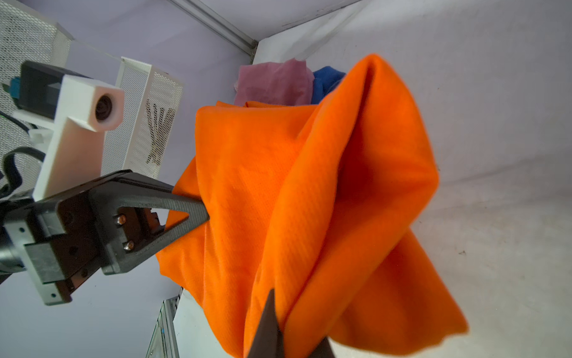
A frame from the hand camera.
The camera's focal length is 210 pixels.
What is the distance between the camera and the spot at pixel (244, 307)? Reply in plain English. Depth: 147 millimetres.
what depth is the spot at pixel (375, 73) at
Reply in plain English. Roughly 75 millimetres.
Quick sanity check: the spot at pixel (157, 354) more than 310 millimetres out from the camera? Yes.
the depth at the spot at pixel (530, 131)? Reply in plain English. 138 millimetres from the camera.
Depth reading at the spot at pixel (539, 55)? Reply in plain English. Its depth is about 142 millimetres.
Looking at this photo, what's the depth of the spot at pixel (261, 207)? Reply in plain English. Somewhere near 143 millimetres.
distance from camera to the spot at pixel (81, 88)? Reply in plain English. The spot at pixel (81, 88) sits about 142 millimetres away.
